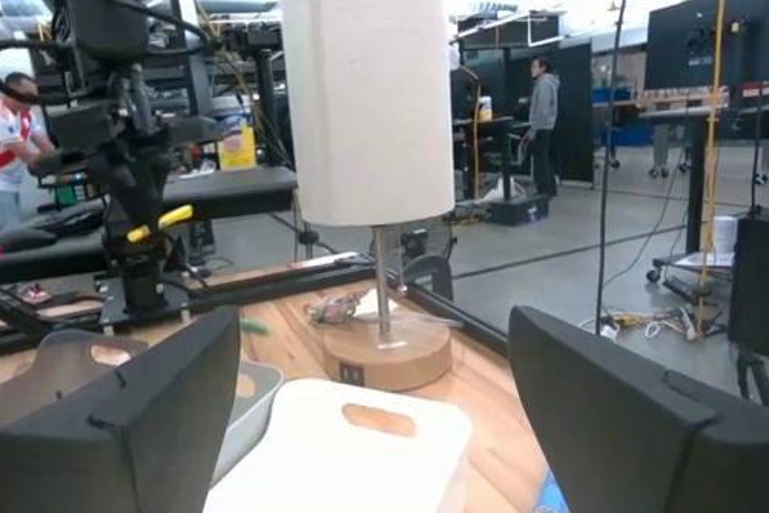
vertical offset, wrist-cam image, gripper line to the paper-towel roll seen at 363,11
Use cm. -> 9.0 up
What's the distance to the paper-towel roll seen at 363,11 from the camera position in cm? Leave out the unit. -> 38.8
